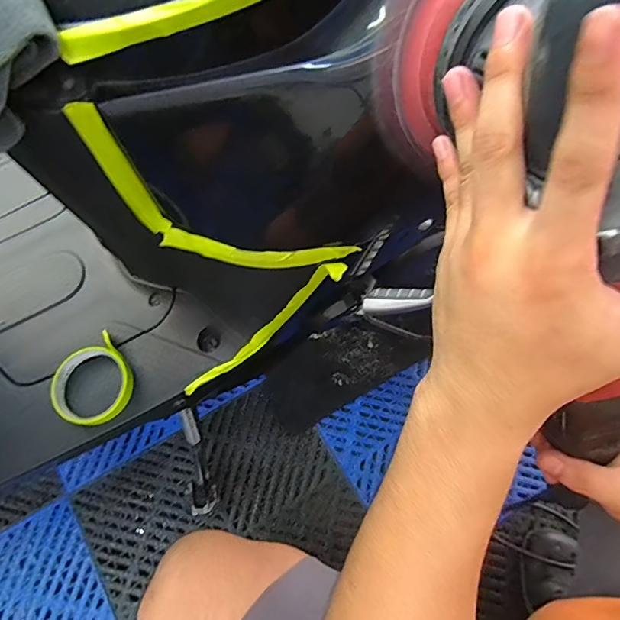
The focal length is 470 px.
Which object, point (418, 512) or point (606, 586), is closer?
point (418, 512)

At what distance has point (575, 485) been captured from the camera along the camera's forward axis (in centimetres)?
30.9

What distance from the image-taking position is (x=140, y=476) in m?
0.766

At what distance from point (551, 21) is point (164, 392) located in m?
0.489

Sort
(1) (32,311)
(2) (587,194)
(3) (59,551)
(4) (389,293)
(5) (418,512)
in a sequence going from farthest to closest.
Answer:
(3) (59,551) > (1) (32,311) > (4) (389,293) > (5) (418,512) > (2) (587,194)

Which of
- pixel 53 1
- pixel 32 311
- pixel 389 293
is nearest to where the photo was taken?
pixel 53 1

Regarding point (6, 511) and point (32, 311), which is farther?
point (6, 511)

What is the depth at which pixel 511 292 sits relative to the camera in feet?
0.643

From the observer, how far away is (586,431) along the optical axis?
29.3 centimetres

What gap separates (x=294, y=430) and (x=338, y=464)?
0.308ft

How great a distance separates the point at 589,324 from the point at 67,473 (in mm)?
804

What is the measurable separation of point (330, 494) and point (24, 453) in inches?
17.58

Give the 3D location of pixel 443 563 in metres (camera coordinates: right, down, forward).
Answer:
(0.065, 0.124, 0.229)

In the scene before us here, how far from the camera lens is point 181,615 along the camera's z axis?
0.387m

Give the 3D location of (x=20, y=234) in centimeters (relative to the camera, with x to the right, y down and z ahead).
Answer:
(-37.5, -9.7, 60.7)

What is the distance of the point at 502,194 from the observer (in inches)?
7.73

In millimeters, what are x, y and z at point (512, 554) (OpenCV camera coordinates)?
(302, 365, 699)

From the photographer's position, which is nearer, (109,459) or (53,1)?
(53,1)

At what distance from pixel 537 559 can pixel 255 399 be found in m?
0.493

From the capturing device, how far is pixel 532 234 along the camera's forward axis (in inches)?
7.21

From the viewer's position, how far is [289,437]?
0.801 meters

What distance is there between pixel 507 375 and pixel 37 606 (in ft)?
2.595

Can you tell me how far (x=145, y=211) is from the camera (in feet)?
1.274
